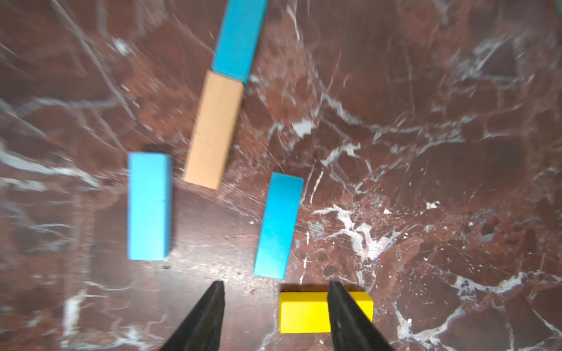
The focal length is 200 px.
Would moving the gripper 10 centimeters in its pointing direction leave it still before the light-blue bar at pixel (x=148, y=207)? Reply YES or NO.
NO
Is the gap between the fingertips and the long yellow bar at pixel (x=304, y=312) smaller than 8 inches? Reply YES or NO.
YES
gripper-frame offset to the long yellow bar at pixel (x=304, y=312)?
right: 2.6 centimeters, down: 10.5 centimeters, forward: 5.1 centimeters
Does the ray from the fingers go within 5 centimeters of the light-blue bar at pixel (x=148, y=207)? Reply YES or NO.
NO
